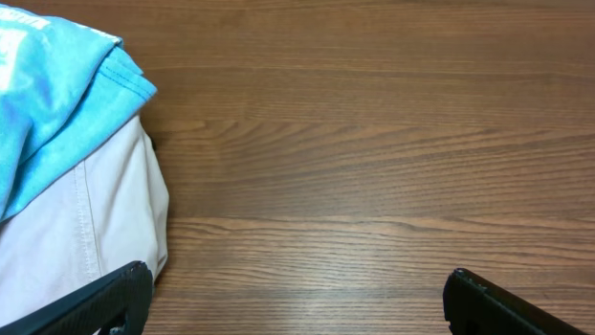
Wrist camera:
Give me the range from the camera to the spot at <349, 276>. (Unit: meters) approx. 0.305m
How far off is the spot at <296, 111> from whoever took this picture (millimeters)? approx. 394mm
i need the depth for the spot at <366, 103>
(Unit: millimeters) approx. 406mm
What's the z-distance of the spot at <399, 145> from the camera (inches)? approx. 14.9in
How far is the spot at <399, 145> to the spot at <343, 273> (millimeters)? approx. 170mm
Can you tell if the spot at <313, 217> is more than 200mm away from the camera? yes
